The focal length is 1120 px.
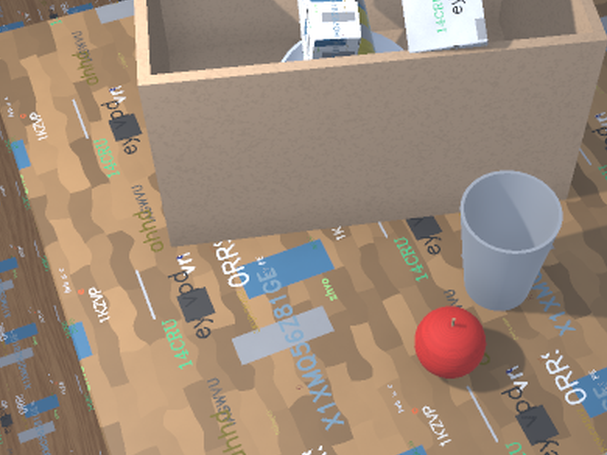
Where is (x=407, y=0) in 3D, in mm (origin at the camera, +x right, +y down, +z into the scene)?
(83, -183, 894)

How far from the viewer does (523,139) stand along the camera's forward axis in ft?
3.25

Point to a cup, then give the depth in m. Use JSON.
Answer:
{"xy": [509, 225], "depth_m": 1.003}

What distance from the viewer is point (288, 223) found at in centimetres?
105.0

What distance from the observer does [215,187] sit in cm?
99.3

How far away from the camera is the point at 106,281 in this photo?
3.405ft

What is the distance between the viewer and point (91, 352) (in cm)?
99.6

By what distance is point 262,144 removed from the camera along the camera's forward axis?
95.2 centimetres

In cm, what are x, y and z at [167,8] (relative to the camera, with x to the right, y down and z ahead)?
(-13.8, -22.3, 115.0)

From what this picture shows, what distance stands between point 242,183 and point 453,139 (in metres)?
0.19

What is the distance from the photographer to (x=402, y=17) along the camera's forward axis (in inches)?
47.17

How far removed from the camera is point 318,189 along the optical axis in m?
1.01
